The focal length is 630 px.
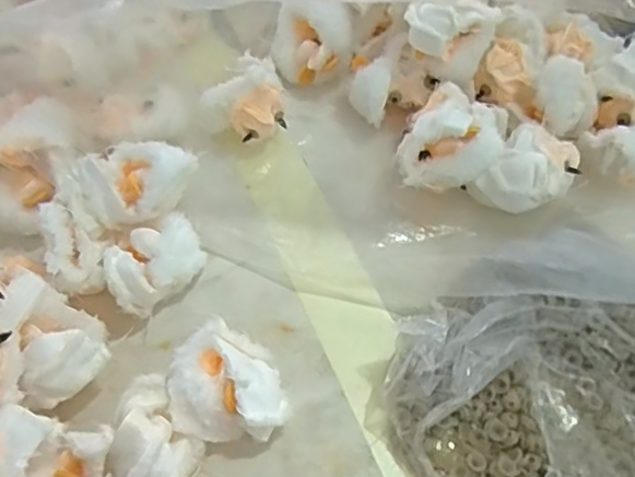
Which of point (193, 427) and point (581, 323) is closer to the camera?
point (193, 427)

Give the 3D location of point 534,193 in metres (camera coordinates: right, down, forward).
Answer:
(0.125, -0.026, 0.371)

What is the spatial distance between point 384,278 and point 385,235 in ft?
0.092

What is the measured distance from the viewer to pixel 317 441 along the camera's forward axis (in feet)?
1.043

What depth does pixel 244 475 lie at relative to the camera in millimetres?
306

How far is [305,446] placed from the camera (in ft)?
1.037

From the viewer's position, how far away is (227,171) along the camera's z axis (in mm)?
411

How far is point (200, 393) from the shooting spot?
294mm

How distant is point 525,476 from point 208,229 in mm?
215

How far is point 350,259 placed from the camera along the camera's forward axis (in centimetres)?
37.4

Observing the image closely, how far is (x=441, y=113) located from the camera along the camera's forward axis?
14.62 inches

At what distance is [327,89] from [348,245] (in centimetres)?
13.5

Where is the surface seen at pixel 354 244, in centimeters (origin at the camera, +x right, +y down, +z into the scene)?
(2.2, 0.4, 37.9)

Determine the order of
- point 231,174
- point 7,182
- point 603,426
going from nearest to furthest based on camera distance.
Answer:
point 603,426, point 7,182, point 231,174

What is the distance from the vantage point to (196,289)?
1.199ft

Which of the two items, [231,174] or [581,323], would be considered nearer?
[581,323]

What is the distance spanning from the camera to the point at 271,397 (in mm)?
308

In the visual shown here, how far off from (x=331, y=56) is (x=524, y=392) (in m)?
0.247

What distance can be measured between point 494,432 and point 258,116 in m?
0.231

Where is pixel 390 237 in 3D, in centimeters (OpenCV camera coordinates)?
(4.3, 0.0, 37.9)

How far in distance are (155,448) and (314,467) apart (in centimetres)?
8.4

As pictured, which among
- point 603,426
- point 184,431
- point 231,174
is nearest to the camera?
point 184,431
